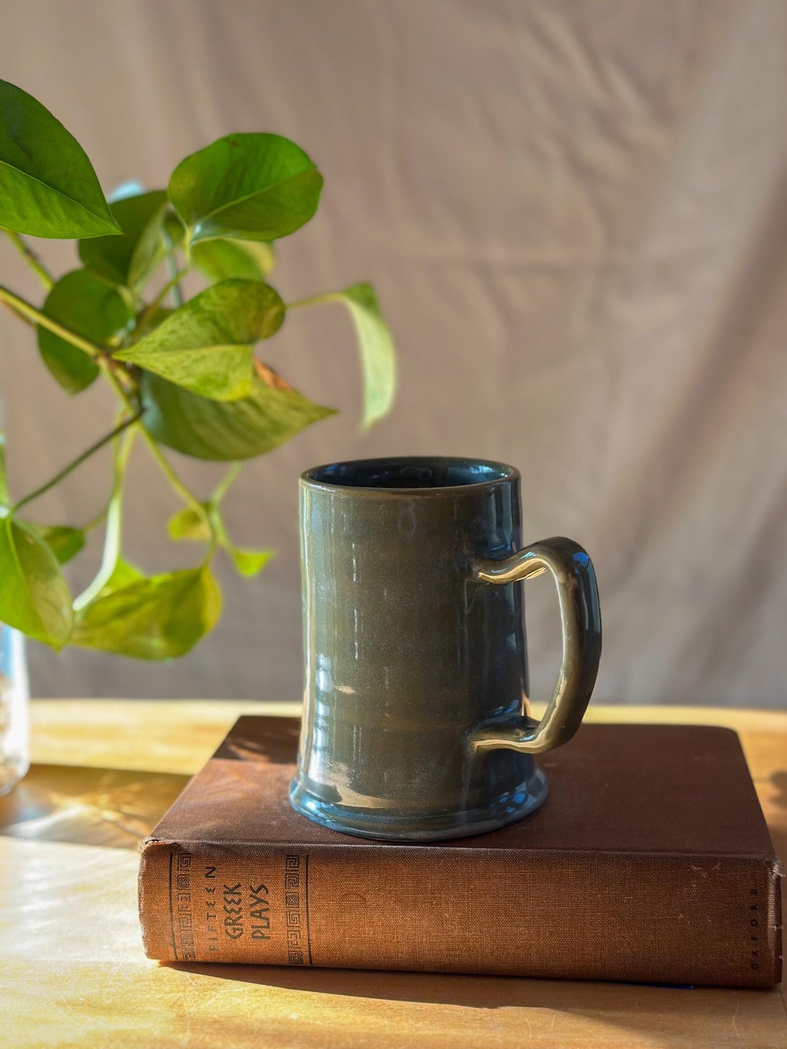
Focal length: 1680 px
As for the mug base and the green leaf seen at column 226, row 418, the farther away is the green leaf.
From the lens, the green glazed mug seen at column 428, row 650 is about 63 cm away.
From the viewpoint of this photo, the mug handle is 60 cm away.
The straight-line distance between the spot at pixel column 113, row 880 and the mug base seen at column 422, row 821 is 17 cm.
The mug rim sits 62 cm from the camera.
